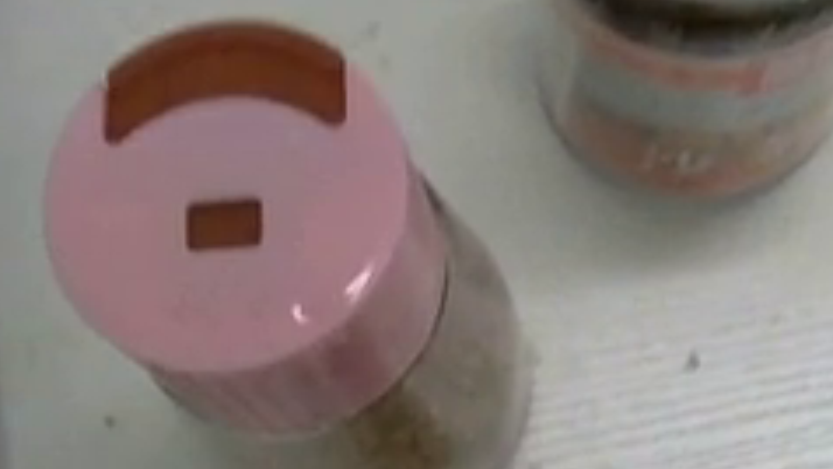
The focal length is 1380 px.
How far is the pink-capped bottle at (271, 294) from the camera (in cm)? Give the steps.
Real size ~ 4.1 cm
Opposite edges: (153, 377), (426, 187)
Size in pixels = sqrt((426 - 153)**2 + (377 - 187)**2) = 333 px
Distance = focal length * real size / size in pixels = 1380 * 4.1 / 333 = 17.0 cm
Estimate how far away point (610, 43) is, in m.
0.22
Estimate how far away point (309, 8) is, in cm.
29.1
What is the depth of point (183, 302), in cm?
17.0
